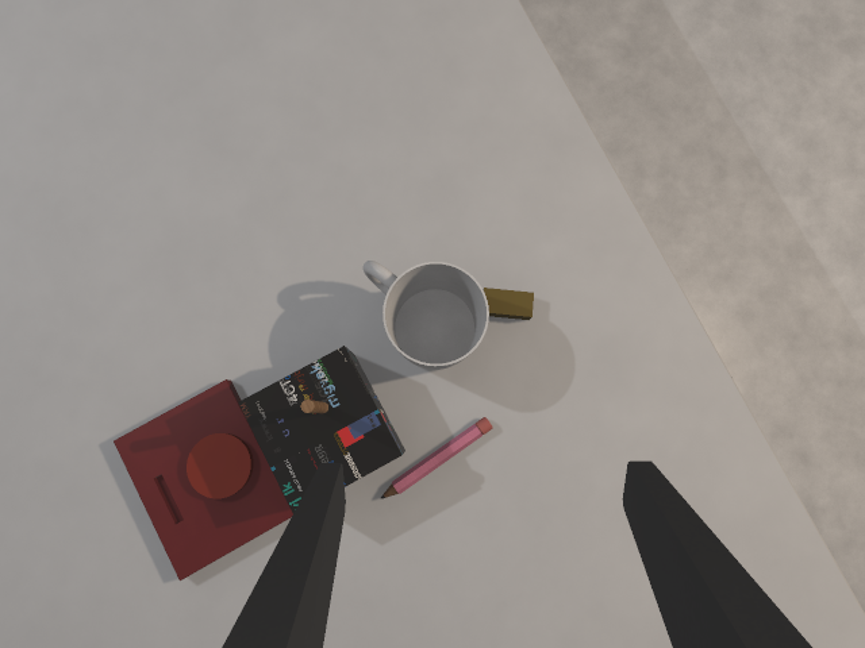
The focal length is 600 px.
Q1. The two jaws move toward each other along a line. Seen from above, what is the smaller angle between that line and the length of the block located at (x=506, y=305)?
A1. 6°

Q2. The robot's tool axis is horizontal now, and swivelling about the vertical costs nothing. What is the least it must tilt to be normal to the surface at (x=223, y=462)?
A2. 90°

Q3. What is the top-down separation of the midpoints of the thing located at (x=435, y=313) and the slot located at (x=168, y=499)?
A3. 23 centimetres

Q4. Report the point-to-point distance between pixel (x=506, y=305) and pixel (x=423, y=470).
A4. 14 centimetres

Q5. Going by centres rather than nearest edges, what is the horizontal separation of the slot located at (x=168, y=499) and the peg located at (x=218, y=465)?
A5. 4 centimetres

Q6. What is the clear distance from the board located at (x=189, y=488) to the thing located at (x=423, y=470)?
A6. 6 centimetres

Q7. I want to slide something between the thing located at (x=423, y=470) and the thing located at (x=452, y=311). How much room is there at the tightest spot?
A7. 4 centimetres

